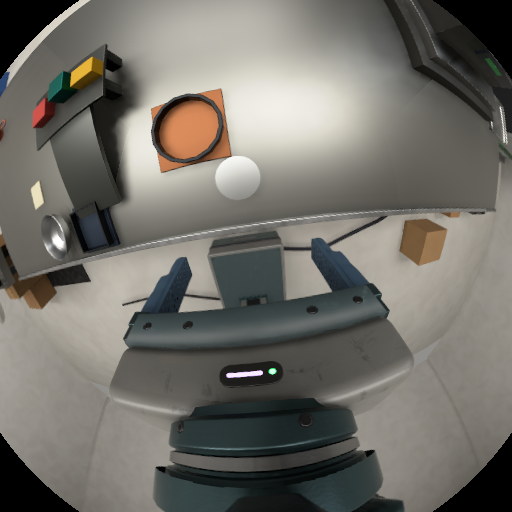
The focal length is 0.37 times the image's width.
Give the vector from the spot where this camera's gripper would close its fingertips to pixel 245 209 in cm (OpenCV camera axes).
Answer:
(-1.7, -9.9, 22.4)

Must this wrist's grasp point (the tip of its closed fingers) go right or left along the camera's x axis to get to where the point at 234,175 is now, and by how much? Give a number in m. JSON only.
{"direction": "left", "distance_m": 0.037}

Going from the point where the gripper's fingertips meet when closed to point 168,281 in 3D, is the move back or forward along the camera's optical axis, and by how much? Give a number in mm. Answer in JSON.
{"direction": "back", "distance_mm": 40}

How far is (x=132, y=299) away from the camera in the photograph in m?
1.46

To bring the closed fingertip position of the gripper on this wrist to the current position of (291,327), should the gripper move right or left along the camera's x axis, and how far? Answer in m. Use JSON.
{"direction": "right", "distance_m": 0.018}

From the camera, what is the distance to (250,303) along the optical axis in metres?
1.13

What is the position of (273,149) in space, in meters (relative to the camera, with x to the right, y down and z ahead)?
(0.035, -0.212, 0.331)

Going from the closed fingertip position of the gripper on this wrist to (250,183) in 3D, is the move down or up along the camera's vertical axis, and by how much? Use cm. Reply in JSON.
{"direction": "up", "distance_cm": 14.6}

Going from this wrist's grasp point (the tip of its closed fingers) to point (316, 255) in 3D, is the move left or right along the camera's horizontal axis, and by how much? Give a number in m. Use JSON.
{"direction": "right", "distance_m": 0.056}

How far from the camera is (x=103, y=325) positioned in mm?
1647

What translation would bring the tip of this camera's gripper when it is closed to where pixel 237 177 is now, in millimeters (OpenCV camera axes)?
(-31, -156, 184)

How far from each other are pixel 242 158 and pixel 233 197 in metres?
0.08

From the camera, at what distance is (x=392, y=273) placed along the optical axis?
1.50 m

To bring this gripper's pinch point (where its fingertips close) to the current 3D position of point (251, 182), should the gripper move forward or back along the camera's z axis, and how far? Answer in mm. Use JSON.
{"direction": "forward", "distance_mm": 190}

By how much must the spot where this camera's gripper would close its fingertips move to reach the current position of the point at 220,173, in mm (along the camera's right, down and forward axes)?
(-65, -164, 178)

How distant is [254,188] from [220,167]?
0.264 ft

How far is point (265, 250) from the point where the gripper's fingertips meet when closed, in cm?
86.6

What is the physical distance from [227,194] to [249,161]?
80mm

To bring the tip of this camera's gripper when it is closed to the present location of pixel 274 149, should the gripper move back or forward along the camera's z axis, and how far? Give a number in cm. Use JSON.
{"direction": "forward", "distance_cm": 16.8}

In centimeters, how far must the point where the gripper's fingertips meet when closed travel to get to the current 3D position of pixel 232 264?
90.3
